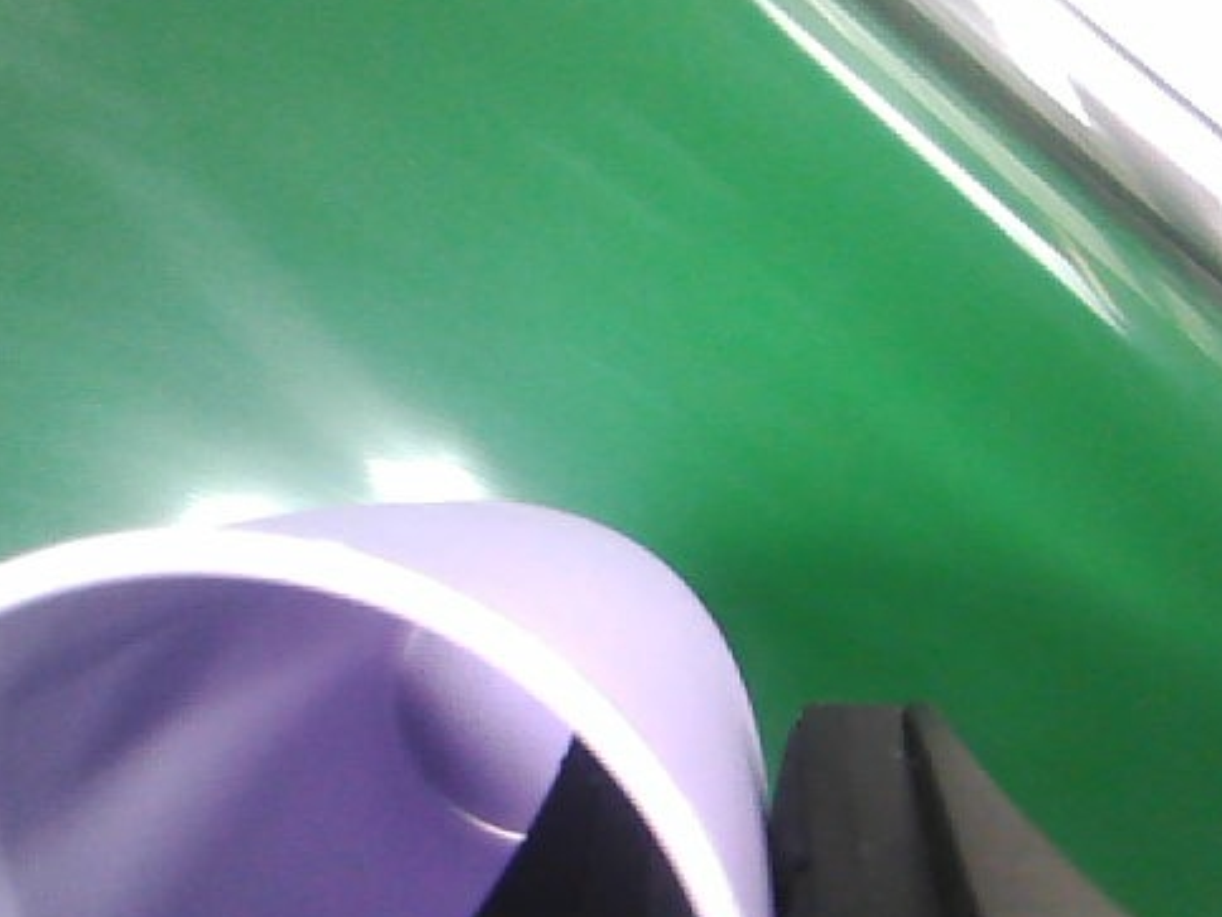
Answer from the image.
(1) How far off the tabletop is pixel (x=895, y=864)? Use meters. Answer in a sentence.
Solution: It's 0.157 meters up.
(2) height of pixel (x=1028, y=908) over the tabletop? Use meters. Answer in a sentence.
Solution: Its height is 0.168 meters.
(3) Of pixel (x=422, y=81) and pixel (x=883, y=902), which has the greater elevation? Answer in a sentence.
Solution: Pixel (x=883, y=902) is higher.
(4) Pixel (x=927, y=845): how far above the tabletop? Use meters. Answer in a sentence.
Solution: It's 0.155 meters up.
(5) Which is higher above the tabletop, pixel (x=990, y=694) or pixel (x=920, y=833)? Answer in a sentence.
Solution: Pixel (x=920, y=833) is higher.
